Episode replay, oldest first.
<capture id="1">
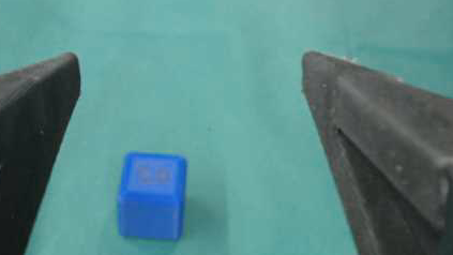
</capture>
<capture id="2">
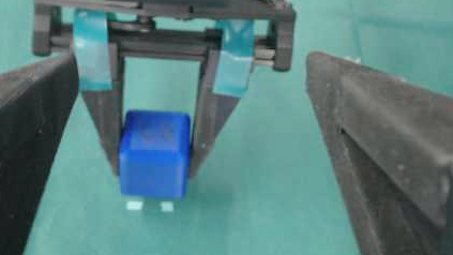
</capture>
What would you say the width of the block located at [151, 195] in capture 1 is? 39 millimetres
